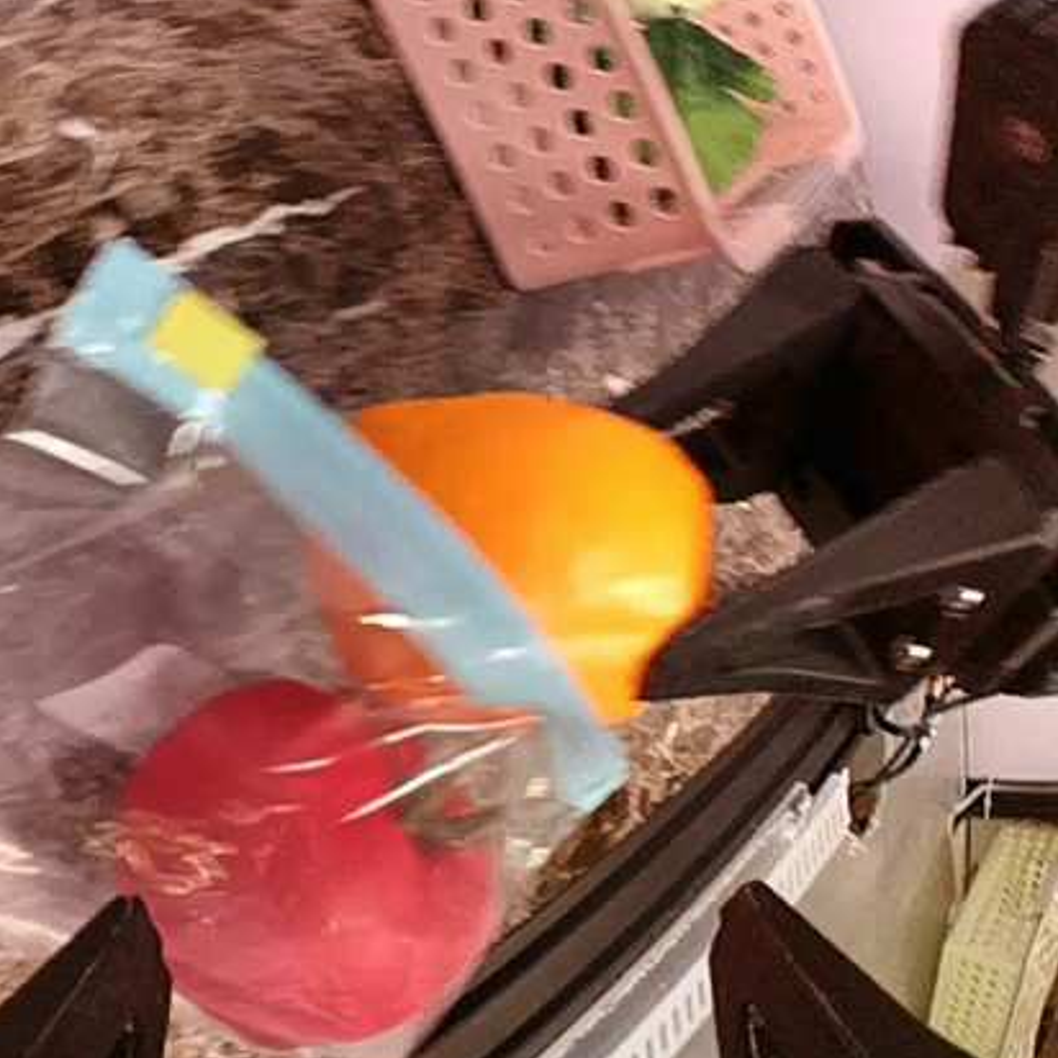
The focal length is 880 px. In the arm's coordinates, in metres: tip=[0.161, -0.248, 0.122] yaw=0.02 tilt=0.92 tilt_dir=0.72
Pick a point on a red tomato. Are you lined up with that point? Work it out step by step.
Red tomato: at (317, 930)
Where the gripper would land if lowered straight down: (152, 816)
Gap right in the image: about 0.016 m
Gap up in the image: about -0.016 m
Image right, in the arm's axes = (cos(yaw), sin(yaw)) = (cos(0.02), sin(0.02)) = (1.000, 0.020)
Image up, in the arm's axes = (-sin(yaw), cos(yaw)) = (-0.020, 1.000)
Move = gap right * image right + gap up * image up = 0.016 * (1.000, 0.020) + (-0.016) * (-0.020, 1.000) = (0.016, -0.016) m
New position = tip + move = (0.161, -0.248) + (0.016, -0.016) = (0.177, -0.264) m
Distance to move = sqrt(0.016^2 + (-0.016)^2) = 0.023 m
Lined up (within 0.02 m)? 0.023 >= 0.02, so no
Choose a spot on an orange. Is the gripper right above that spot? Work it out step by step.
Orange: at (589, 509)
Where the gripper would land if lowered straight down: (152, 816)
Gap right in the image: about 0.042 m
Gap up in the image: about 0.053 m
Image right, in the arm's axes = (cos(yaw), sin(yaw)) = (cos(0.02), sin(0.02)) = (1.000, 0.020)
Image up, in the arm's axes = (-sin(yaw), cos(yaw)) = (-0.020, 1.000)
Move = gap right * image right + gap up * image up = 0.042 * (1.000, 0.020) + 0.053 * (-0.020, 1.000) = (0.041, 0.054) m
New position = tip + move = (0.161, -0.248) + (0.041, 0.054) = (0.202, -0.194) m
Distance to move = sqrt(0.041^2 + 0.054^2) = 0.068 m
Lined up (within 0.02 m)? 0.068 >= 0.02, so no
